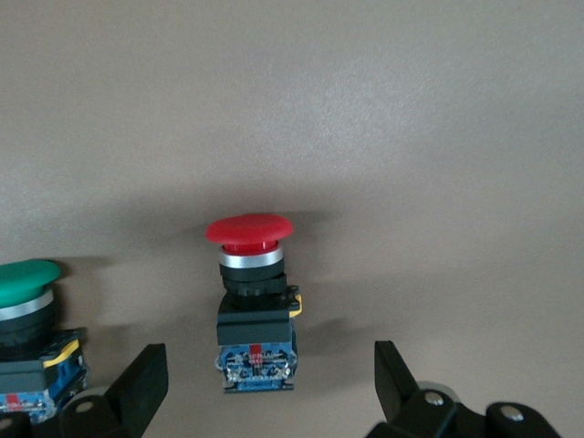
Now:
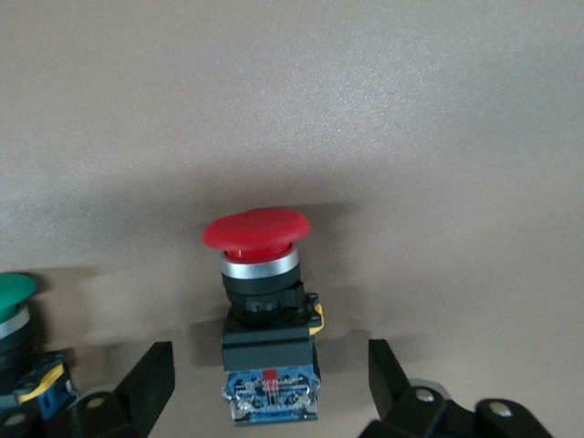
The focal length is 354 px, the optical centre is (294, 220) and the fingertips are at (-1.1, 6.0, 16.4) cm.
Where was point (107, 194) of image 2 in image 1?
[125, 196]
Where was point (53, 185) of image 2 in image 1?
[79, 187]
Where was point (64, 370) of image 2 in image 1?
[79, 344]
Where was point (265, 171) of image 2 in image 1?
[259, 182]
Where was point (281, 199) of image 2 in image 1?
[271, 206]
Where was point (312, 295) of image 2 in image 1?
[293, 287]
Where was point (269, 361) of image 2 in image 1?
[255, 337]
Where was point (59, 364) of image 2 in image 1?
[76, 339]
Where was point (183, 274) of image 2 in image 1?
[186, 265]
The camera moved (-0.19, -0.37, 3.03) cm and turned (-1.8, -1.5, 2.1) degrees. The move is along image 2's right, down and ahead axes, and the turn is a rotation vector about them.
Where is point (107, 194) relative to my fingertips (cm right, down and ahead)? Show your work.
Match in image 1: (125, 196)
Lens distortion: small
With the camera's turn undone = (125, 196) rotated by (1.8, 1.5, -2.1) degrees = (135, 191)
Shift in x = 135 − 107 = 28 px
Pixels from centre = 135 − 294 = -159 px
Depth = (focal length × move right − pixels from centre × move ahead) / shift = (354 × (-0.19) − (-159) × 3.03) / 28 = (-67.26 − (-481.77)) / 28 = 414.51 / 28 = 14.8 cm
Right of the camera = (x − centre x) × depth / focal length = (107 − 294) × 14.8 / 354 = -7.8 cm
Down from the camera = (y − centre y) × depth / focal length = (194 − 220) × 14.8 / 354 = -1.1 cm
Offset = (right, down, depth) − fingertips = (-7.8, -1.1, 14.8) − (-1.1, 6.0, 16.4) = (-6.7, -7.1, -1.6) cm
Between the fingers? no
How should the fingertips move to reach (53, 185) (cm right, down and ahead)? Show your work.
Match in image 1: (79, 187)
Lens distortion: small
With the camera's turn undone = (79, 187) rotated by (1.8, 1.5, -2.1) degrees = (90, 184)
Shift in x = 90 − 53 = 37 px
Pixels from centre = 90 − 294 = -204 px
Depth = (focal length × move right − pixels from centre × move ahead) / shift = (354 × (-0.19) − (-204) × 3.03) / 37 = (-67.26 − (-618.12)) / 37 = 550.86 / 37 = 14.9 cm
Right of the camera ≈ -10.3 cm
Down from the camera ≈ -1.5 cm
Offset = (right, down, depth) − fingertips = (-10.3, -1.5, 14.9) − (-1.1, 6.0, 16.4) = (-9.2, -7.5, -1.5) cm
Between the fingers? no
